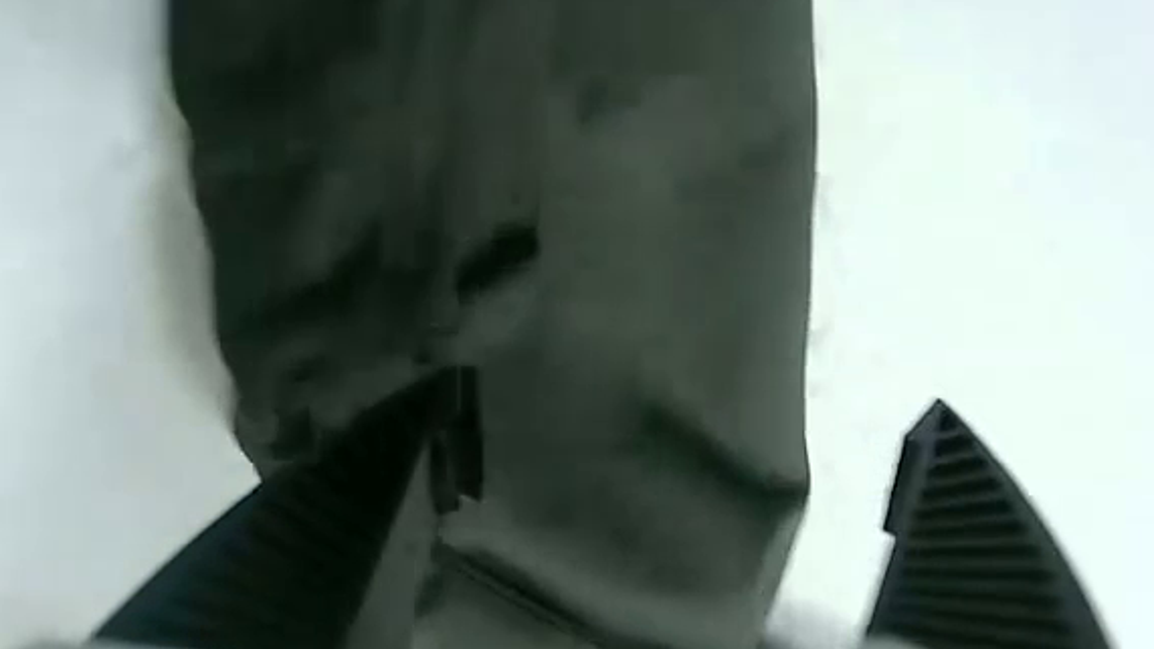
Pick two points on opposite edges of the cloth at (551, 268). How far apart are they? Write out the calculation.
Actual size: about 14.7 cm
Opposite edges: (215, 272), (809, 265)
Size in pixels = sqrt((809 - 215)^2 + (272 - 265)^2) = 594 px
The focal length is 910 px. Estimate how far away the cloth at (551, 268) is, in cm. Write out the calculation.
Distance from the camera = focal length * actual size / size in pixels = 910 * 14.7 / 594 = 22.5 cm
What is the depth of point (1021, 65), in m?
0.228
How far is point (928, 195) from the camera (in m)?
0.234
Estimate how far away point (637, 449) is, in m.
0.231
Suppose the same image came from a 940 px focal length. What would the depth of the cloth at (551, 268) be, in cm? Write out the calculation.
Distance from the camera = focal length * actual size / size in pixels = 940 * 14.7 / 594 = 23.3 cm
